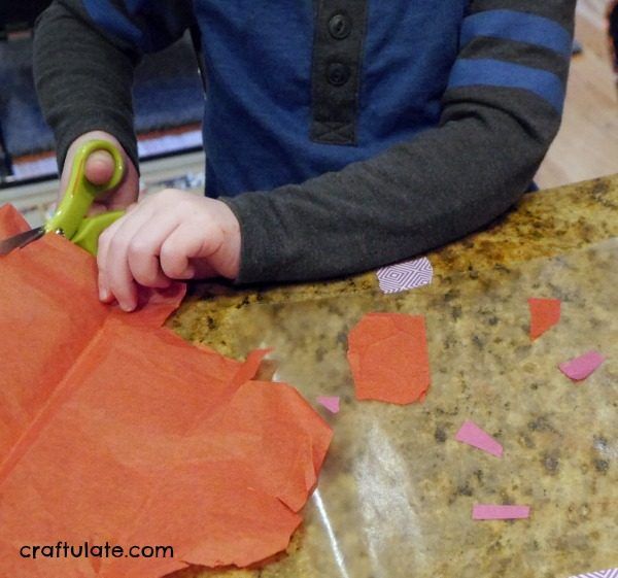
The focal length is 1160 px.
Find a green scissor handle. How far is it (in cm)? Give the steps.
Position in the image: (84, 199)
Edges: (73, 241), (104, 140)
Span in pixels = sqrt((104 - 73)^2 + (241 - 140)^2) = 106 px
True span ≈ 6.6 cm
Depth = focal length * true span / span in pixels = 1160 * 6.6 / 106 = 72.2 cm
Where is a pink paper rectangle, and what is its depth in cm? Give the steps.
Position in the image: (500, 512)
Edges: (472, 512), (529, 512)
Span in pixels = 529 - 472 = 57 px
True span ≈ 2.9 cm
Depth = focal length * true span / span in pixels = 1160 * 2.9 / 57 = 59.0 cm
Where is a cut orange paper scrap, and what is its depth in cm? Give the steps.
Position in the image: (389, 358)
Edges: (380, 313), (399, 403)
Span in pixels = sqrt((399 - 380)^2 + (403 - 313)^2) = 92 px
True span ≈ 5.2 cm
Depth = focal length * true span / span in pixels = 1160 * 5.2 / 92 = 65.6 cm
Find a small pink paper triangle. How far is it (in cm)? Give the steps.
Position in the image: (478, 439)
Edges: (459, 428), (502, 452)
Span in pixels = sqrt((502 - 459)^2 + (452 - 428)^2) = 49 px
True span ≈ 2.6 cm
Depth = focal length * true span / span in pixels = 1160 * 2.6 / 49 = 61.6 cm
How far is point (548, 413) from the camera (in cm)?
62.8
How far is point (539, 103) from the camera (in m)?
0.74
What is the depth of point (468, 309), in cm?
68.3
